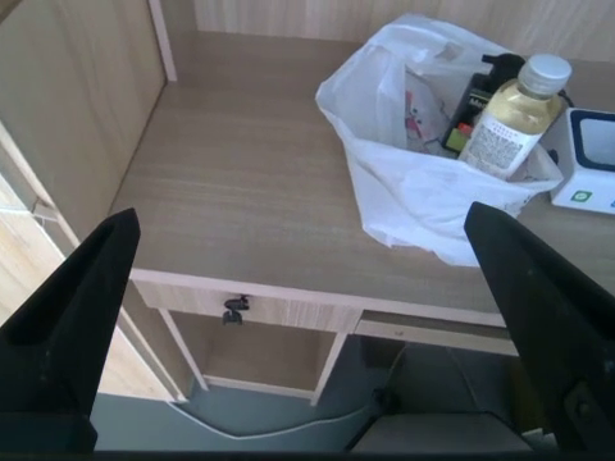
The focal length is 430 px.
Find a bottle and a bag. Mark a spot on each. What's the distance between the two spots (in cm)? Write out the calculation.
Bottle: pixel (524, 106), depth ≈ 40.3 cm
Bag: pixel (387, 100), depth ≈ 57.1 cm
Offset in the image plane ≈ 10.0 cm
Depth offset = 57.1 - 40.3 = 16.8 cm
Total distance = sqrt(offset in the image plane^2 + depth offset^2) = sqrt(10.0^2 + 16.8^2) = 19.6 cm
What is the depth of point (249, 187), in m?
0.527
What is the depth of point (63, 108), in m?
0.387
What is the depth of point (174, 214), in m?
0.505
